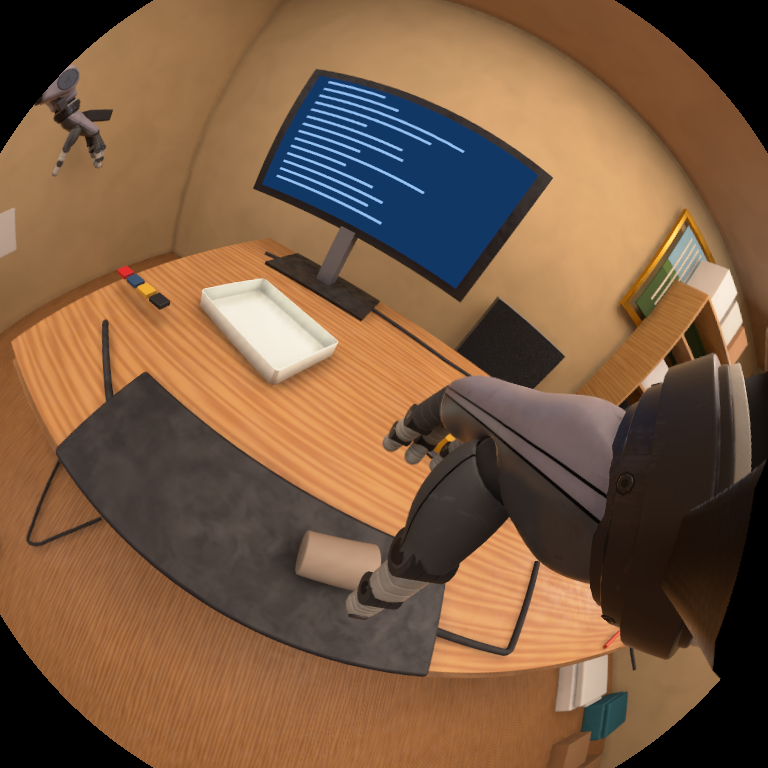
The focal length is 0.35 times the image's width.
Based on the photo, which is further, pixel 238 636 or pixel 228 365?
pixel 238 636

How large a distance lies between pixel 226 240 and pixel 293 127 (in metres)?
1.37

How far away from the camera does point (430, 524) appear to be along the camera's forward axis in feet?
0.24

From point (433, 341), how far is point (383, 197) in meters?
0.56

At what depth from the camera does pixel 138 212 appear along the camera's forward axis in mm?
1113

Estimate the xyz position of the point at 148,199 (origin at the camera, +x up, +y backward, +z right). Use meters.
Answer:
(1.385, -1.121, -1.768)

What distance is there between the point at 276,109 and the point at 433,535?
7.121ft

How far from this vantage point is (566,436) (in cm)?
4.9

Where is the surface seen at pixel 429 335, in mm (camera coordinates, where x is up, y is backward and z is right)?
(192, -1047, 180)

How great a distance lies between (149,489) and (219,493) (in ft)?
0.33

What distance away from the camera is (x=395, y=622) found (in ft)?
0.90

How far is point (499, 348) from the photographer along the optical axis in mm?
1462

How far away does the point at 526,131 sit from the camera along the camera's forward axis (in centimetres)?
84.5

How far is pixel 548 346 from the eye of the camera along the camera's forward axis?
1.37 m

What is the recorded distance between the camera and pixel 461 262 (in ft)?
2.41

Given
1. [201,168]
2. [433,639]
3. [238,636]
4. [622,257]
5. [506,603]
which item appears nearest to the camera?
[433,639]

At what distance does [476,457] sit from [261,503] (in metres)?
0.34

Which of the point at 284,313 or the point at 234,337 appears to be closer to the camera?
the point at 234,337

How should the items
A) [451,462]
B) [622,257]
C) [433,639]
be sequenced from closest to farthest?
[451,462] → [433,639] → [622,257]

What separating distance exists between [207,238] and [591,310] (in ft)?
9.18

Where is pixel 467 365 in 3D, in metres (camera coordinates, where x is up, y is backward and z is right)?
(0.074, -1.040, 0.333)

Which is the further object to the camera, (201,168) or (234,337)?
(201,168)

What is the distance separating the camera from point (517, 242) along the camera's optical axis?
1226 mm
